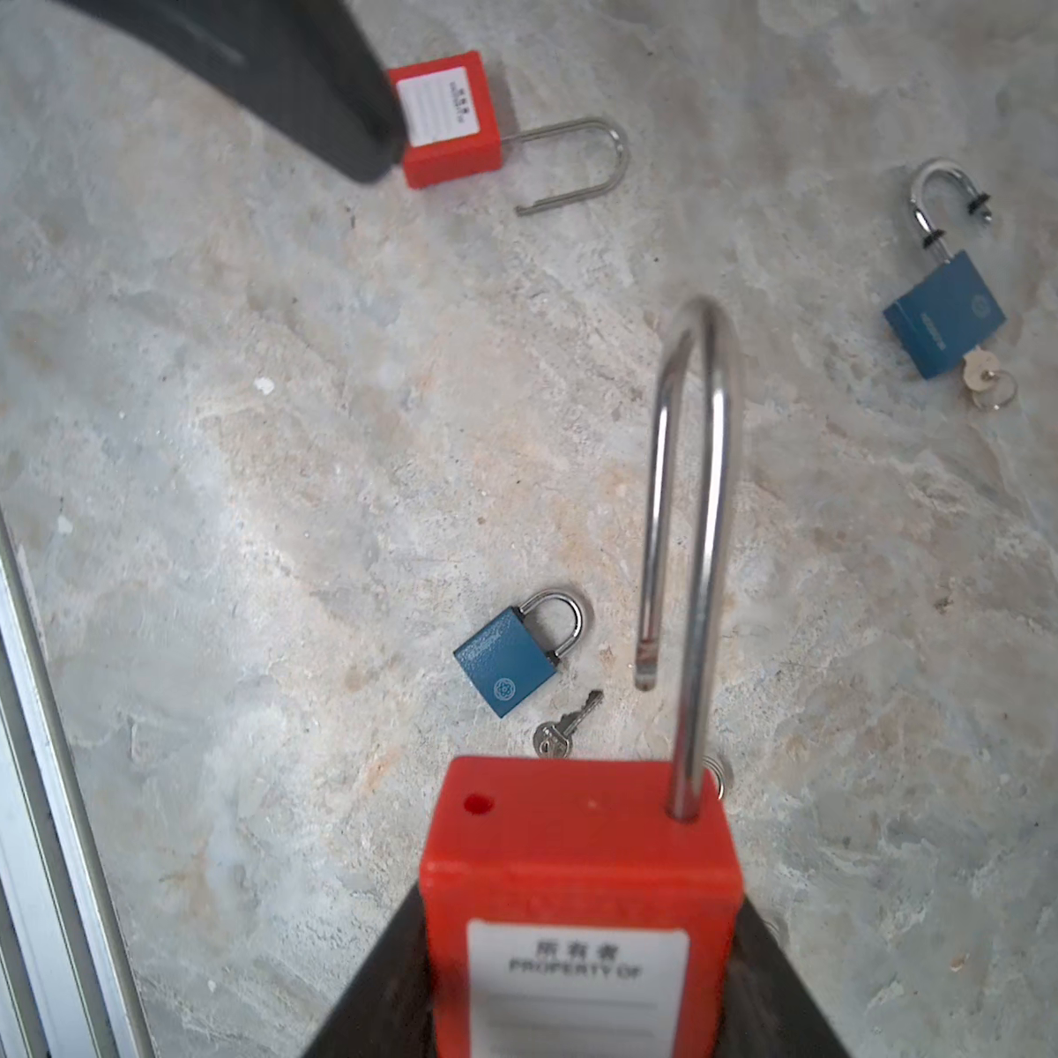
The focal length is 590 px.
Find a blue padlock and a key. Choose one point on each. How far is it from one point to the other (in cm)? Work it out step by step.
Blue padlock: at (509, 663), depth ~ 28.0 cm
Key: at (555, 733), depth ~ 29.5 cm
Offset in the image plane ~ 4.1 cm
Depth offset = 29.5 - 28.0 = 1.5 cm
Total distance = sqrt(offset in the image plane**2 + depth offset**2) = sqrt(4.1**2 + 1.5**2) = 4.4 cm
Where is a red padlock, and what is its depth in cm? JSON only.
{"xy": [579, 875], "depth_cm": 6.6}
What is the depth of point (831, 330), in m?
0.297
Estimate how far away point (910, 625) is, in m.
0.305
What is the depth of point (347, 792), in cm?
29.1
